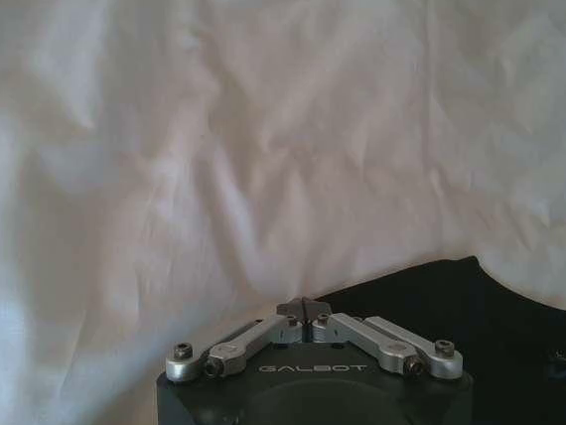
**Distance from camera to pixel column 86, row 44: does it exceed 50cm? Return JSON.**
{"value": false}

**Pixel column 62, row 271 is how far from the camera in centimeters? Return JSON.**
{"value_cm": 18.3}

**Estimate how far pixel column 140, row 63 lies from pixel column 124, row 7 in the physical scene. Answer in centimeters. Return JSON.**
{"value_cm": 4.7}

**Could you estimate how far pixel column 140, row 63 is from the camera in centimeters? Return JSON.**
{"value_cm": 25.7}

**Pixel column 100, row 390 vs pixel column 368, row 37: is the first one nearer the camera? Return JSON.**
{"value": true}

**Can you see whether pixel column 124, row 7 or pixel column 150, row 237 is farther from the camera? Return JSON.**
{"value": "pixel column 124, row 7"}

**Calculate the distance from pixel column 150, row 237 to pixel column 62, row 271. Answer in centimeters. Return JSON.**
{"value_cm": 4.4}

**Quick check: how far is pixel column 368, row 37 from pixel column 100, row 390 in centimeters? Return JSON.**
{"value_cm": 32.1}

